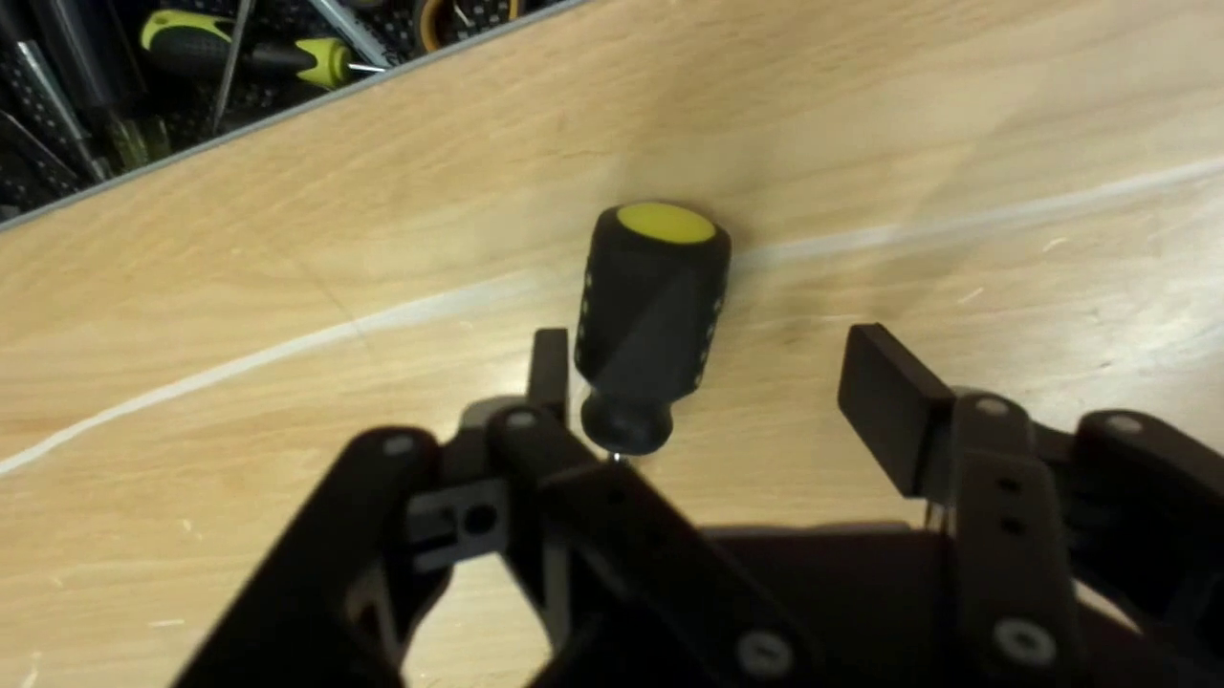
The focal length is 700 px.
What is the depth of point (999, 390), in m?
0.17
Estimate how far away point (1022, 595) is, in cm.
7.4
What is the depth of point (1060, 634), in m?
0.07
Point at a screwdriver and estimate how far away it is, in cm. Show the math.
Position in the image: (651, 300)
Edges: (579, 316), (711, 342)
Apparent size = √((711 − 579)² + (342 − 316)²) = 135 px
Real size ≈ 3.0 cm
Distance from the camera = focal length × real size ÷ apparent size = 700 × 3.0 ÷ 135 = 15.6 cm
